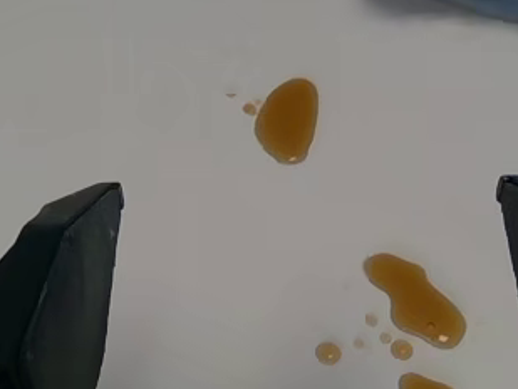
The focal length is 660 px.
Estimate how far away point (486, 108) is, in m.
0.341
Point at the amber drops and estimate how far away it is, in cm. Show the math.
Position in the image: (285, 119)
Edges: (255, 120), (315, 120)
Apparent size = 315 − 255 = 60 px
True size ≈ 3.0 cm
Distance = focal length × true size ÷ apparent size = 660 × 3.0 ÷ 60 = 33.0 cm
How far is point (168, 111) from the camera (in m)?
0.336
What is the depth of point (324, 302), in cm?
26.8
